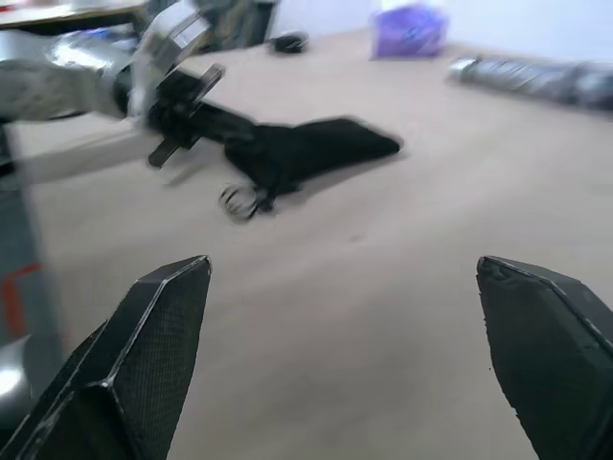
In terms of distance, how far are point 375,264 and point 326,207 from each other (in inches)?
2.74

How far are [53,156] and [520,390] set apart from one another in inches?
16.46

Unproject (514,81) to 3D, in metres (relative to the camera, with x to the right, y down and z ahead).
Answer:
(0.256, -0.176, 0.445)

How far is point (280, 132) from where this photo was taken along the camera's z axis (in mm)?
323

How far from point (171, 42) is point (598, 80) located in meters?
0.434

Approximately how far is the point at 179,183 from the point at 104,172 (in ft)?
0.261

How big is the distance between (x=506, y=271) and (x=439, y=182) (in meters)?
0.226

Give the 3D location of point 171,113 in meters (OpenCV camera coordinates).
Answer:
(-0.108, -0.096, 0.312)

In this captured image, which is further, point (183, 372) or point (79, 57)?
point (79, 57)

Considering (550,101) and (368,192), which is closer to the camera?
(368,192)

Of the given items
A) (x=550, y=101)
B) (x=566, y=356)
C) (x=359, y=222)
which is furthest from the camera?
(x=550, y=101)

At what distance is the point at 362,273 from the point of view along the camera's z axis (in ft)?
0.717

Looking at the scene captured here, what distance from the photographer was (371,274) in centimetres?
21.7

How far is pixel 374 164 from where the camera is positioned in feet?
1.067

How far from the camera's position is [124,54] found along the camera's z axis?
1.052 ft

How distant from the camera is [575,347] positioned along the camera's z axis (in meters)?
0.064

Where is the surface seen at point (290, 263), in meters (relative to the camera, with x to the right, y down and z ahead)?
(-0.007, 0.021, 0.229)

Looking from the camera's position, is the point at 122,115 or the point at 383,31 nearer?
the point at 122,115

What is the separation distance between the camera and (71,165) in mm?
347

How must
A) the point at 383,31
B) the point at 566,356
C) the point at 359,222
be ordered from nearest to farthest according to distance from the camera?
1. the point at 566,356
2. the point at 359,222
3. the point at 383,31

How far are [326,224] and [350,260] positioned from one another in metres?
0.039

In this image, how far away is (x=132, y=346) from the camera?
61mm

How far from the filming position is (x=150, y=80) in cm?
30.0
